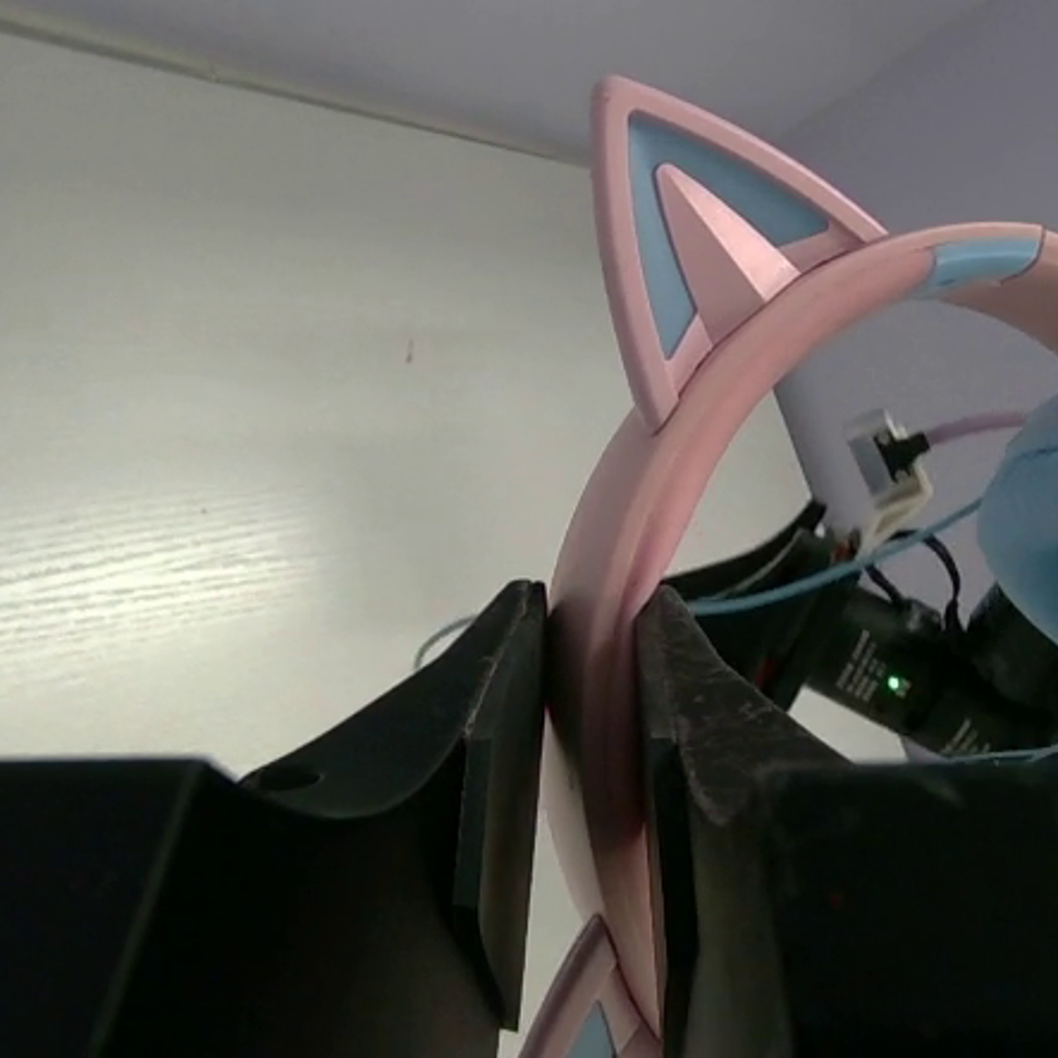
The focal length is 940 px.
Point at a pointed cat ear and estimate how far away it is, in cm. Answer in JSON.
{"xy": [708, 216], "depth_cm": 13.9}
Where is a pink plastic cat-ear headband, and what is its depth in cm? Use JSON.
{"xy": [741, 259], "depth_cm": 14.1}
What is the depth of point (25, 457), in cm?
43.9
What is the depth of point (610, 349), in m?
0.80
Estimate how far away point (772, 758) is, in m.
0.08
